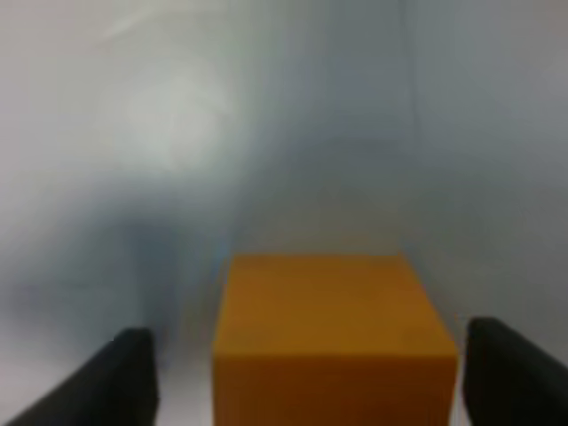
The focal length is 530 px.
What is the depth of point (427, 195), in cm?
11.6
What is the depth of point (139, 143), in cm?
11.4
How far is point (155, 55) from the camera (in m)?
0.108
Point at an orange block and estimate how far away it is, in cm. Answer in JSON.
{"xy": [330, 341], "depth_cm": 9.1}
